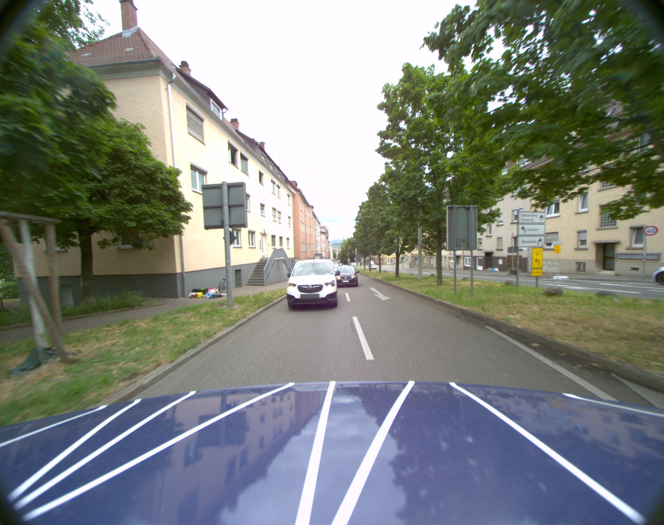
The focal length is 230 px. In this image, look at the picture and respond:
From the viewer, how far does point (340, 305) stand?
9.52 metres

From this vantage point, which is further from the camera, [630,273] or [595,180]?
[630,273]

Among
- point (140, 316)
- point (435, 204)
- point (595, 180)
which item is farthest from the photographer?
point (435, 204)

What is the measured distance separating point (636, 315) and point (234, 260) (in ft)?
56.3

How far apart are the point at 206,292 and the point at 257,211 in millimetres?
10059

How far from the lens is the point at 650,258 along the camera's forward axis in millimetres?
14793

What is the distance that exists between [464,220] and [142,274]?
13.5 m

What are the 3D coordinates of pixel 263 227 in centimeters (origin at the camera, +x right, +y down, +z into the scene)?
(-618, -330, 2055)

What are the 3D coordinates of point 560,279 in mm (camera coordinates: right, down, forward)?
(17191, 1057, 17665)

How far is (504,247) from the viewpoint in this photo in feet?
91.0

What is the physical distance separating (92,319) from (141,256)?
3.88 m

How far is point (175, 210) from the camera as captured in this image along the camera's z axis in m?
8.14

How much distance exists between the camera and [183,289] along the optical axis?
414 inches

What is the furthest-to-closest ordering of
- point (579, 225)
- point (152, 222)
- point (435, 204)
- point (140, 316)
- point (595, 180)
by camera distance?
point (579, 225), point (435, 204), point (140, 316), point (152, 222), point (595, 180)

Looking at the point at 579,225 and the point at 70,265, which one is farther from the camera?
the point at 579,225

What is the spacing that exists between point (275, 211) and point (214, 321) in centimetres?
1899

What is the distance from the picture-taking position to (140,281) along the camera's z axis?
10.4 m

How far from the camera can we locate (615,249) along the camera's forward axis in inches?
654

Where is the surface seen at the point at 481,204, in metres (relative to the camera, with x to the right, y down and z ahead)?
(7.12, -2.92, 11.22)

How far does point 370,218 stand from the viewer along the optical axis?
63.7ft

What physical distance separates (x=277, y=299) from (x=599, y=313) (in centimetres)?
1070

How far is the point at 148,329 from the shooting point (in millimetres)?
5910
